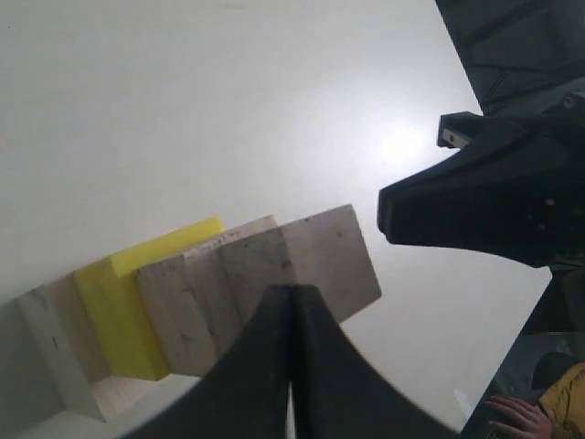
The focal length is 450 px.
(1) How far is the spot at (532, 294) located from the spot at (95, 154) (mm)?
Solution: 709
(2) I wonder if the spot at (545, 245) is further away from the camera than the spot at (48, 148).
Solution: No
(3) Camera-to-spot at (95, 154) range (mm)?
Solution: 351
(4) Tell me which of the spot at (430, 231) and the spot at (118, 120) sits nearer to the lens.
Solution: spot at (430, 231)
